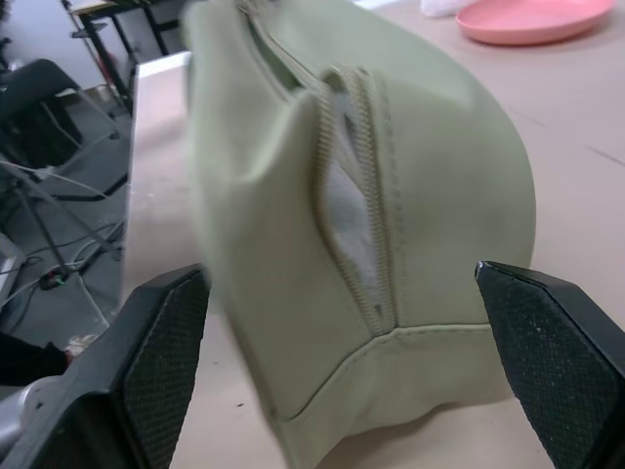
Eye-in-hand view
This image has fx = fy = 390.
<question>Give me the depth of the surface at (248,354).</question>
<answer>9.7 cm</answer>
<question>Is the gap between the camera and the surface at (597,436) smaller than 10 cm?</question>
<answer>Yep</answer>
<question>Determine whether the surface at (528,405) or the surface at (263,46) is closer to the camera.</question>
<answer>The surface at (528,405)</answer>
